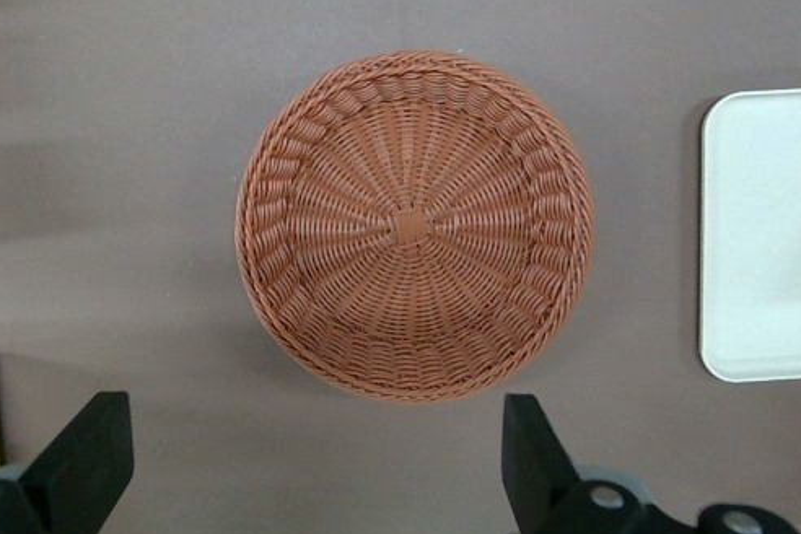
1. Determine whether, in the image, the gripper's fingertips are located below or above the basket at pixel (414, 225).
below
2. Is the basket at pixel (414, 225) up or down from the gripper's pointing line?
down
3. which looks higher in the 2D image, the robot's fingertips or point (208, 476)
the robot's fingertips
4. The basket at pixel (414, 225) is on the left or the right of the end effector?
right
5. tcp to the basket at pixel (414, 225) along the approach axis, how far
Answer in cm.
39.3
